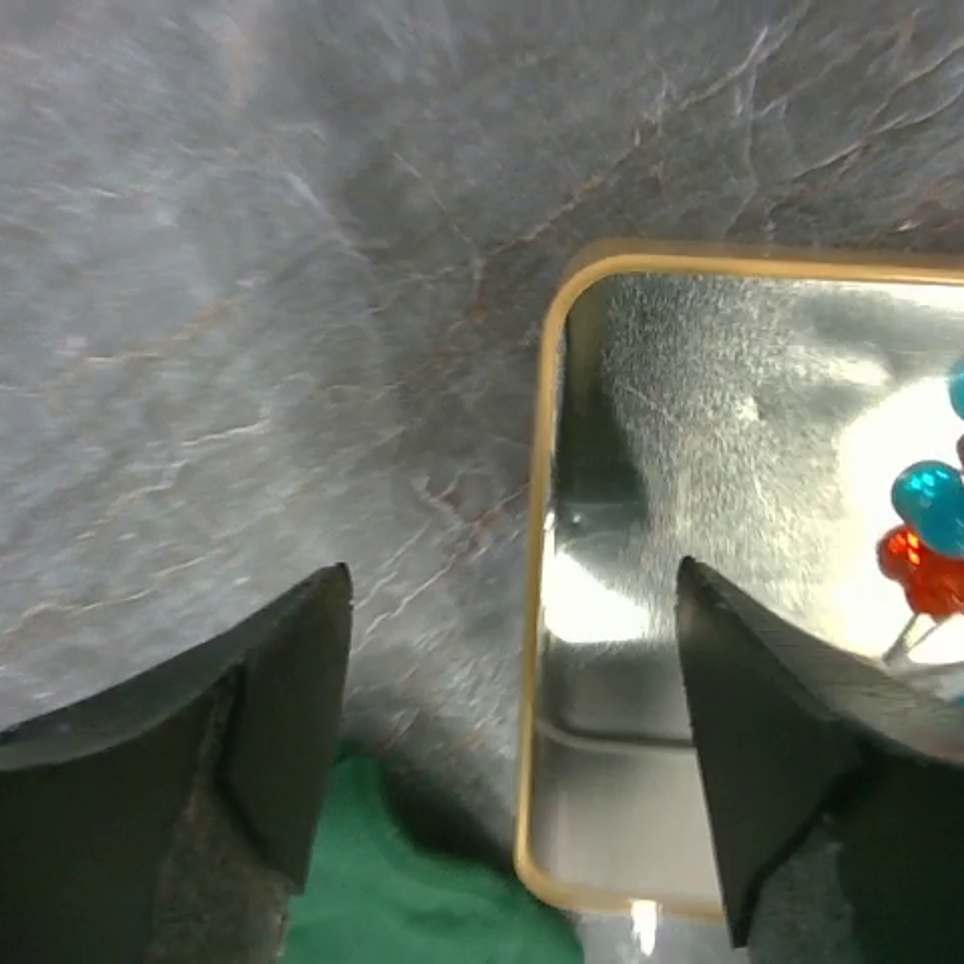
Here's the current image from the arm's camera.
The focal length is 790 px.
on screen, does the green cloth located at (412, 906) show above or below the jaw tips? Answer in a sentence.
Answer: In the picture, the green cloth located at (412, 906) is below the jaw tips.
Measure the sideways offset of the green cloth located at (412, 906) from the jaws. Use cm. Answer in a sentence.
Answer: Measured sideways from the fingers, the position of the green cloth located at (412, 906) is 2.4 cm to the left.
